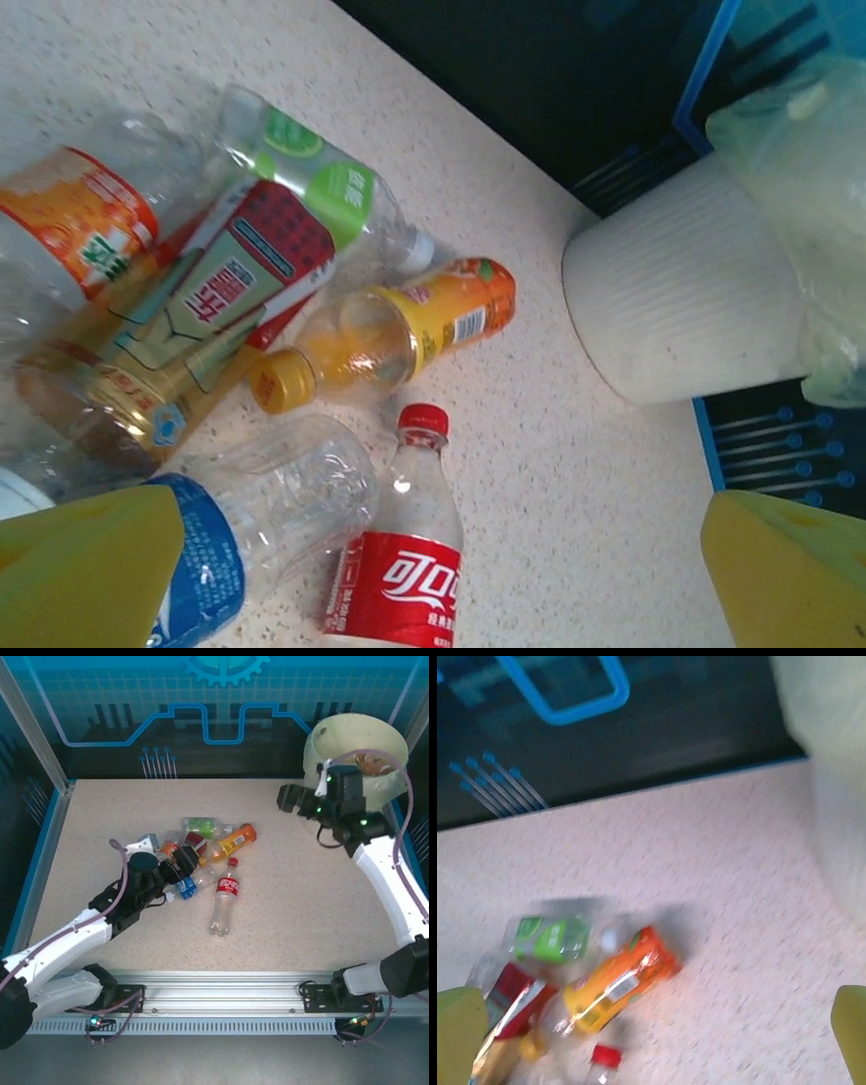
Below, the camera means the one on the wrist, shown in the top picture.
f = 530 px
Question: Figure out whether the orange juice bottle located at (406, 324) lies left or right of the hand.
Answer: left

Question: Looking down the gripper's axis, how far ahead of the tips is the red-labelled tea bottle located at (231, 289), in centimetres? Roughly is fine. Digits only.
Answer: 14

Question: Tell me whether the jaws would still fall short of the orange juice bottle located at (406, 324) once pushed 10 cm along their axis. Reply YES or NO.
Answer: YES

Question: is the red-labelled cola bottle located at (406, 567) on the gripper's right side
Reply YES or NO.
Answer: NO

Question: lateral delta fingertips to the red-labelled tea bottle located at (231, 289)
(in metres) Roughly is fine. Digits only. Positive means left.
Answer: 0.09

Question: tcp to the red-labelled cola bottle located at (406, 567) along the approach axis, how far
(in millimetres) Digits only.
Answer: 96

